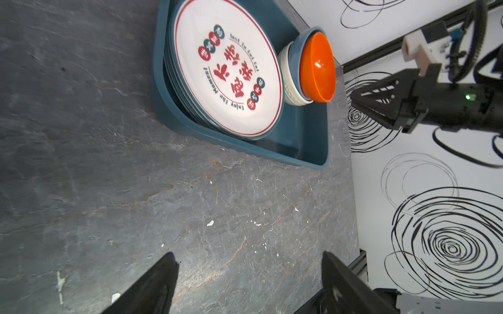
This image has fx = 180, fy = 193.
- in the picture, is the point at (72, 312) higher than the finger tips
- No
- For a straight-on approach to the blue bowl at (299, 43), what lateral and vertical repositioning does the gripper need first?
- 3.5 in to the right, 4.7 in up
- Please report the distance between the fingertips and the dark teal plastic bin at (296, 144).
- About 13.8 in
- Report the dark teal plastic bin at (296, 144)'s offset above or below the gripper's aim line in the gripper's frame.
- 2.7 in down
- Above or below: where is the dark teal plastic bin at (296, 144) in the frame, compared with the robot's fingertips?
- Above
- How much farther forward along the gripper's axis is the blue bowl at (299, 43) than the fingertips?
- About 11.4 in
